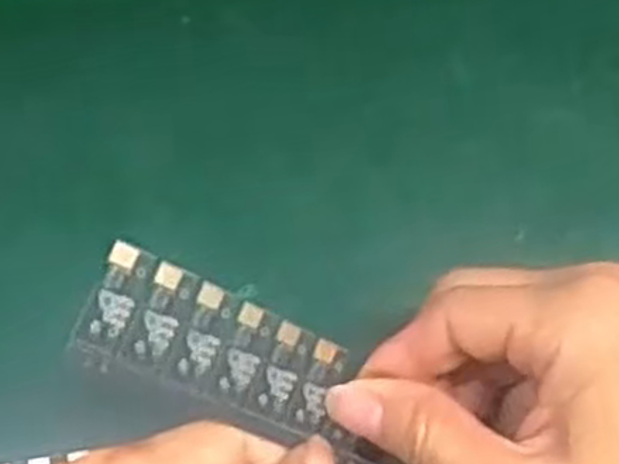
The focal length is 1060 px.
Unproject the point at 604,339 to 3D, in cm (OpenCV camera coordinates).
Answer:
(6.7, 2.4, 23.7)

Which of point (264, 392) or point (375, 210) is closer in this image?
point (264, 392)

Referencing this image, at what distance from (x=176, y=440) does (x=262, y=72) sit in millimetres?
146

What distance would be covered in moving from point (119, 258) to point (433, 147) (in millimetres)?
132

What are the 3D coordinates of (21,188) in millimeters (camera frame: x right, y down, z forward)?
(-93, -14, 358)

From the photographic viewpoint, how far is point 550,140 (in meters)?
0.35

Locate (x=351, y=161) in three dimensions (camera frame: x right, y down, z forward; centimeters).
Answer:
(1.4, -2.3, 35.1)

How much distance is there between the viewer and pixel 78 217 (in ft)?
1.16

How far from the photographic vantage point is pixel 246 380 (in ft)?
0.89

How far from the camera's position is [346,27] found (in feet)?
1.19

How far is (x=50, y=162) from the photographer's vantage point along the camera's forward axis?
36.0 centimetres

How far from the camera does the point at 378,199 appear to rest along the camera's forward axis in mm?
346

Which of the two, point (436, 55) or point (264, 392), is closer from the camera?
point (264, 392)

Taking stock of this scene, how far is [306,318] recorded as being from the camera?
332 mm

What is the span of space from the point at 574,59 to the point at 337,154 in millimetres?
86

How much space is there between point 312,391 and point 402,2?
14.9 cm

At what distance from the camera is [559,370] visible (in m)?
0.24

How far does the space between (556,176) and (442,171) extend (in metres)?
0.04

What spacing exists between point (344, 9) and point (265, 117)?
46mm

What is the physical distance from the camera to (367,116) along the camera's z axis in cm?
35.5
